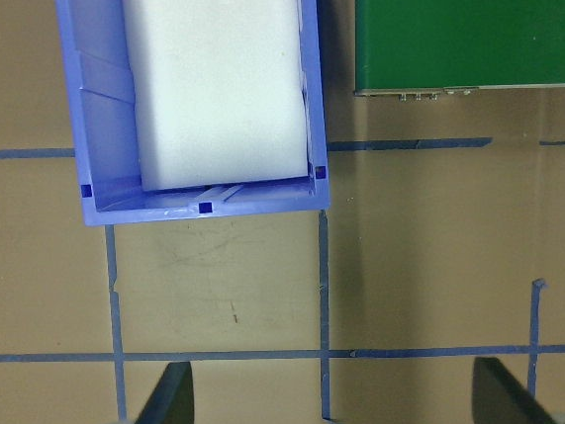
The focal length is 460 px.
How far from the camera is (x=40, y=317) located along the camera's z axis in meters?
0.554

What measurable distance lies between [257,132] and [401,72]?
153 millimetres

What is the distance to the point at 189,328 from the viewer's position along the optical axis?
1.793ft

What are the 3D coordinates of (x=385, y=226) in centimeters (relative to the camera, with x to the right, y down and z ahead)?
(11.6, 1.7, 51.5)

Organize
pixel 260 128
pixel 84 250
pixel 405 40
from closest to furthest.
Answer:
pixel 405 40
pixel 260 128
pixel 84 250

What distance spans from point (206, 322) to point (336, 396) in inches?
7.08

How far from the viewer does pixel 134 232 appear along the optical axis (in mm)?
531

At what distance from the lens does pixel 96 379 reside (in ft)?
1.848

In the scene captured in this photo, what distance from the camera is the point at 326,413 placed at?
554 mm

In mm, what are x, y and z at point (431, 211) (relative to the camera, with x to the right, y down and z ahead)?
(168, -1, 509)

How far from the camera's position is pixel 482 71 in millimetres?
417

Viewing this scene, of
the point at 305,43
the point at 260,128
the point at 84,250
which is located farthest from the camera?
the point at 84,250

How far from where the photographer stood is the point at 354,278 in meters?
0.526

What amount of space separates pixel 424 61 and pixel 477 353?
0.340m

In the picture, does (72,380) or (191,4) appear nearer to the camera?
(191,4)

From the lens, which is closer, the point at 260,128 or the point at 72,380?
the point at 260,128

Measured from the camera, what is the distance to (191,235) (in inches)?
20.79

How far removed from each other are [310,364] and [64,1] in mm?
443

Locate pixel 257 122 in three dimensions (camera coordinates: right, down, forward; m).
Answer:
(-0.025, -0.093, 0.471)

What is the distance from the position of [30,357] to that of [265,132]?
0.397 metres

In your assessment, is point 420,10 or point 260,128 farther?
point 260,128

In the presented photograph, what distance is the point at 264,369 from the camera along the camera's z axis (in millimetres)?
550

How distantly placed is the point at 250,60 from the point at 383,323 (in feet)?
1.078
